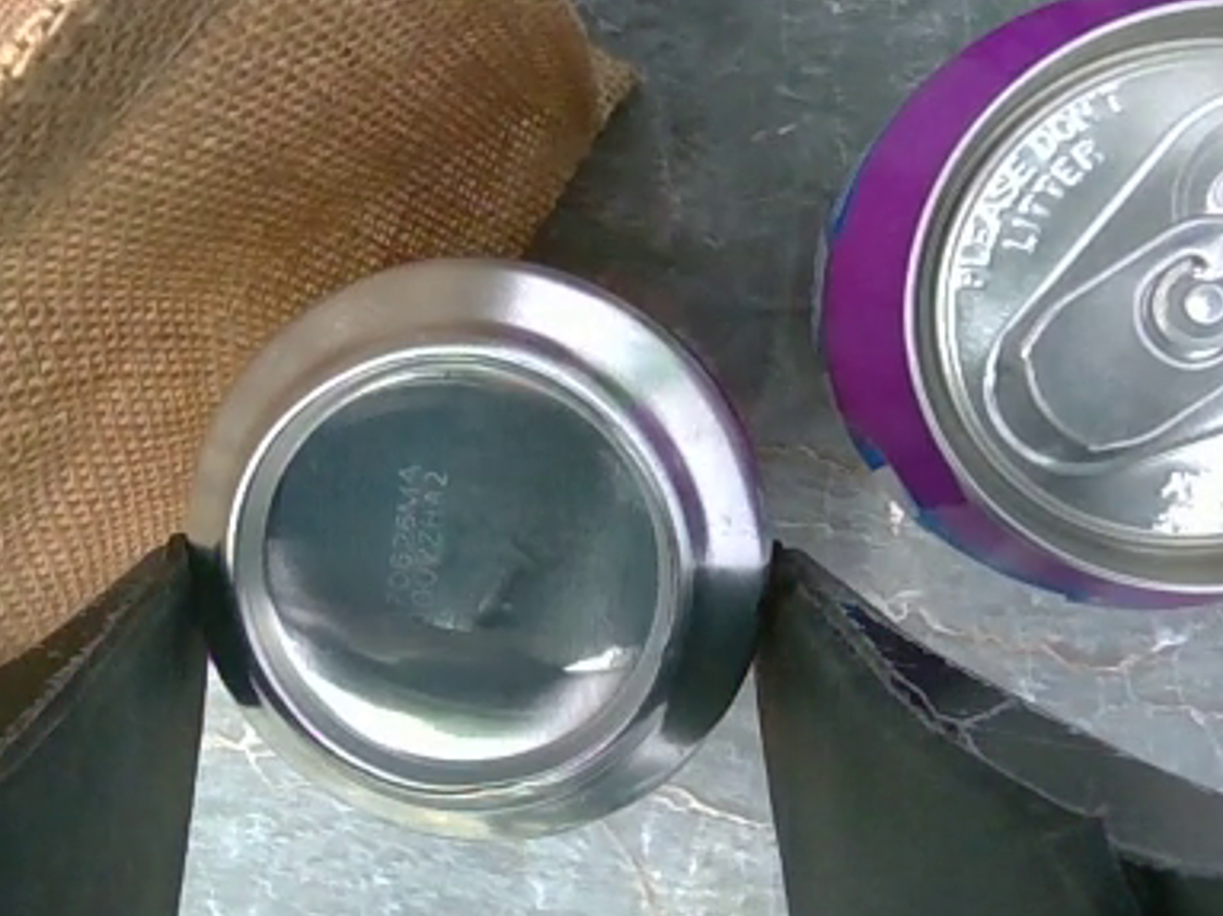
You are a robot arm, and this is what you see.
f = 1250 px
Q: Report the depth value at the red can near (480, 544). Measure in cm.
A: Roughly 13cm.
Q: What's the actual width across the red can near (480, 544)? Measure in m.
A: Approximately 0.06m.
